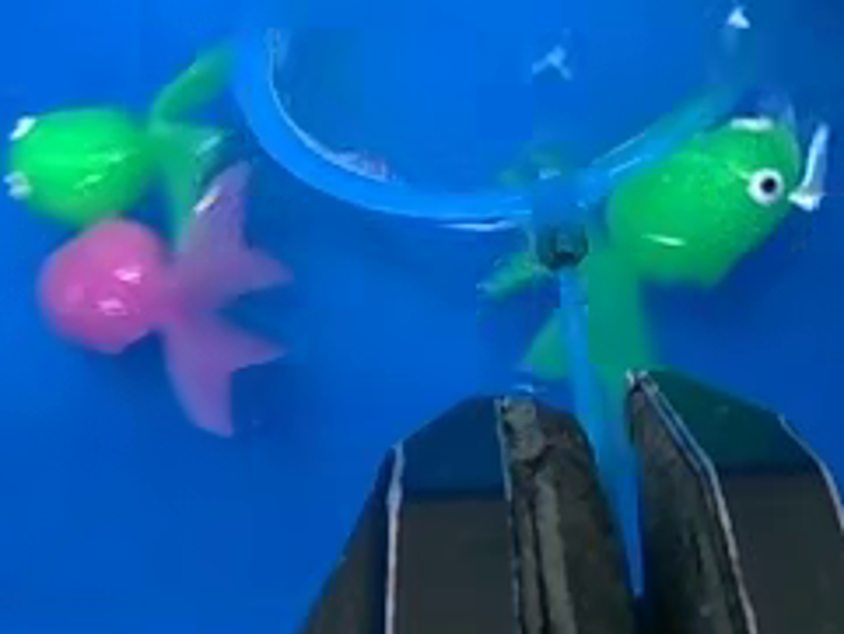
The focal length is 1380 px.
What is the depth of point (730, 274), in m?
0.15
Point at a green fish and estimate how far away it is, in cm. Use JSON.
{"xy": [705, 204], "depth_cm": 14.2}
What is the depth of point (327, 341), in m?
0.17
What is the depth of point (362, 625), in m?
0.07
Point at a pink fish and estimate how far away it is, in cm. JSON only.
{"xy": [134, 292], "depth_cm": 18.3}
